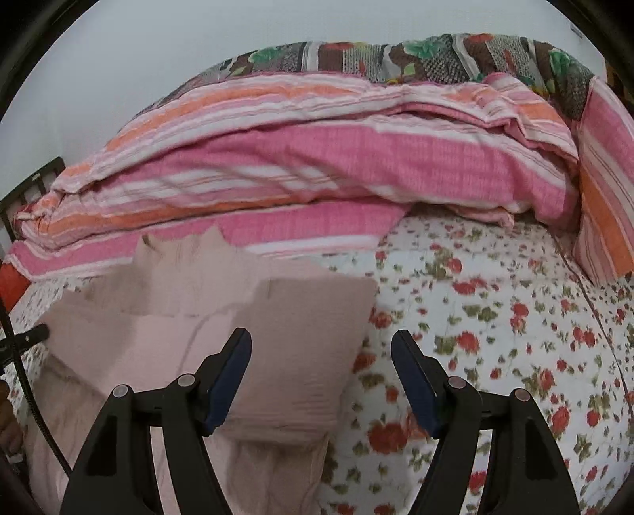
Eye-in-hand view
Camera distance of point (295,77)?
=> 27.0 cm.
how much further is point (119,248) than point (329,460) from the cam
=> 21.5 cm.
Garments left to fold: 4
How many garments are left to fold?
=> There are 4 garments left to fold.
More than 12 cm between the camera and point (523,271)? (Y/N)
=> Y.
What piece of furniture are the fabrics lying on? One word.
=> Bed
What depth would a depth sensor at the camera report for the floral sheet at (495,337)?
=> 15.2 cm.
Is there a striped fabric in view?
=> Yes, a striped fabric is bunched up across the bed.
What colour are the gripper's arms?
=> Black
